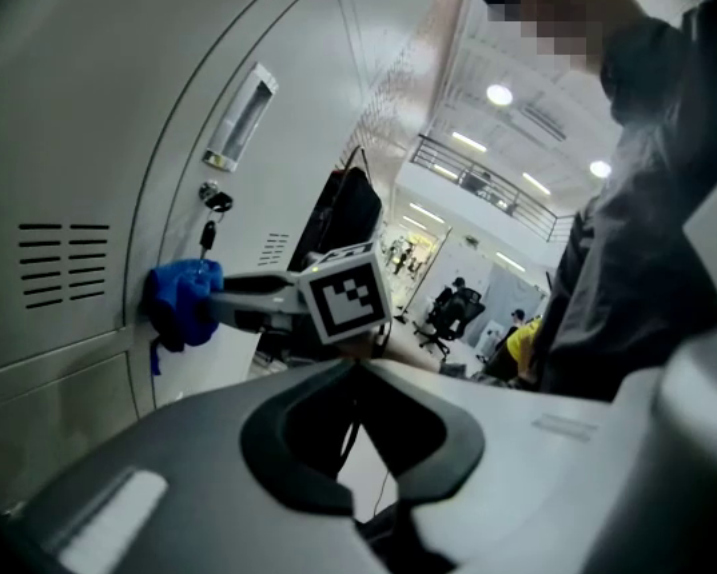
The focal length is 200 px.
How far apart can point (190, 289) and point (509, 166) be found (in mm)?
5281

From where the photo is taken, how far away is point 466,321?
9.348ft

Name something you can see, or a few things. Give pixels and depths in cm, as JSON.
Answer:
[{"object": "cloth", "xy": [183, 303], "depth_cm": 14.9}]

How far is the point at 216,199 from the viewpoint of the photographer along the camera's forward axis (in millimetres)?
148

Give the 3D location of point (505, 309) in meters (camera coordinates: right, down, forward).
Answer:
(2.848, 0.472, 3.460)

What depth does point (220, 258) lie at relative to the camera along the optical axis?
0.22 metres

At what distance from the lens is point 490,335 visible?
3533 mm

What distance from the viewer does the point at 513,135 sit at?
287.1 cm

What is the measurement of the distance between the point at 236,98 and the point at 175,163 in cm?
7.8

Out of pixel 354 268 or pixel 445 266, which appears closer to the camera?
pixel 354 268

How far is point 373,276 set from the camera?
0.514 ft

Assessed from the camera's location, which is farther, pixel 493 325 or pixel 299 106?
pixel 493 325

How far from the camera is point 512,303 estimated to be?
3439 mm

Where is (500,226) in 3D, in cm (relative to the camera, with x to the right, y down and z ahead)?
(282.1, -115.5, 343.5)

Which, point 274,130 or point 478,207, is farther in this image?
point 478,207

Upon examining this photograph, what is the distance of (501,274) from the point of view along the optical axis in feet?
11.22

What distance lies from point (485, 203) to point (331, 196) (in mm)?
3803

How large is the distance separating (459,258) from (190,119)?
150.26 inches
